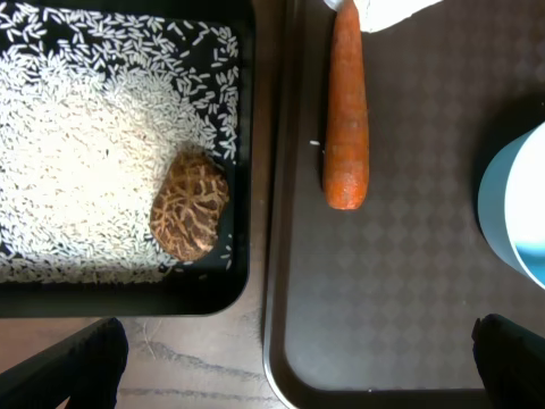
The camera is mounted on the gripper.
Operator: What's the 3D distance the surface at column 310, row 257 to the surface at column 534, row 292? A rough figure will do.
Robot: about 17 centimetres
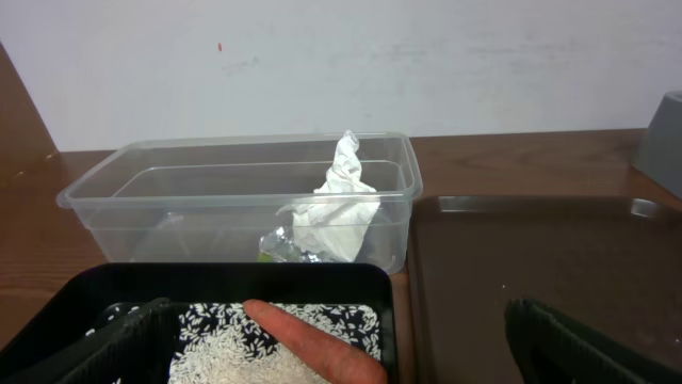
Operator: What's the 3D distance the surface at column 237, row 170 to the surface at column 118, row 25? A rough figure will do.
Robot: about 35 centimetres
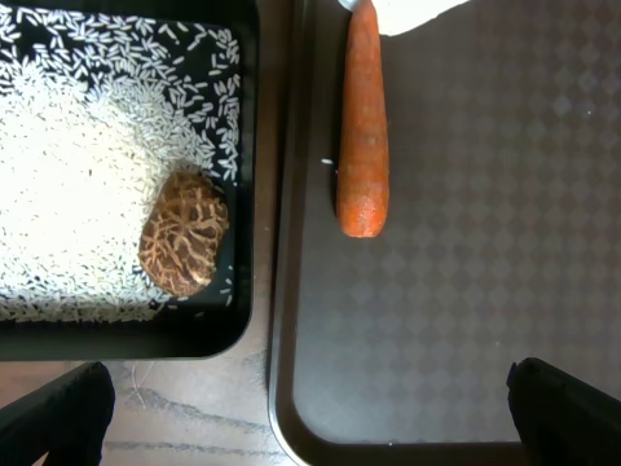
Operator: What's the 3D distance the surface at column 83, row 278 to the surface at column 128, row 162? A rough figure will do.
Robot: about 7 centimetres
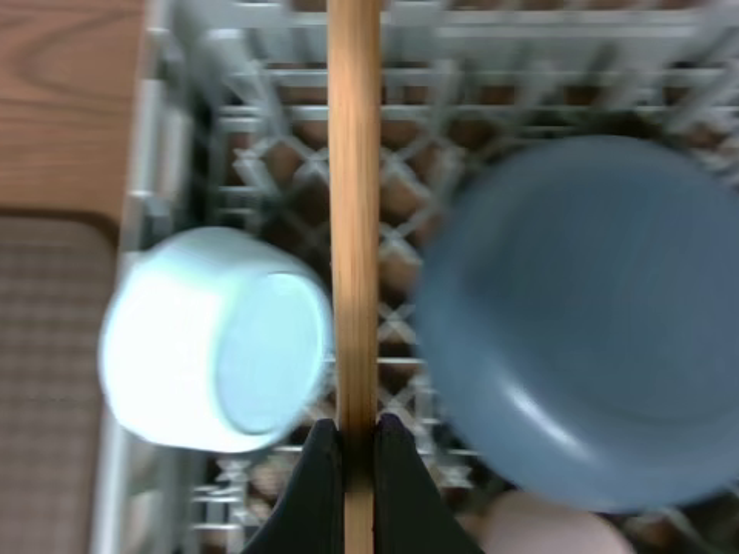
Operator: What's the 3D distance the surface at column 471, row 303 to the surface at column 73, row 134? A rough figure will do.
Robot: about 32 centimetres
